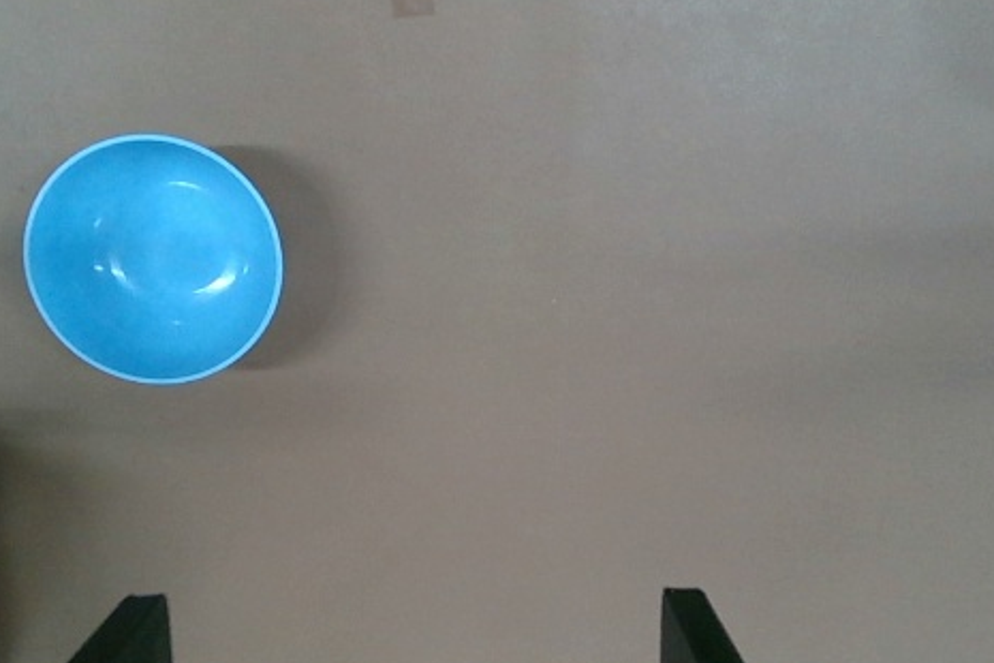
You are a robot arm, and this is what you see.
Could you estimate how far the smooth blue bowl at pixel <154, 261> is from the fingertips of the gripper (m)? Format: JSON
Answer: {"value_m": 0.373}
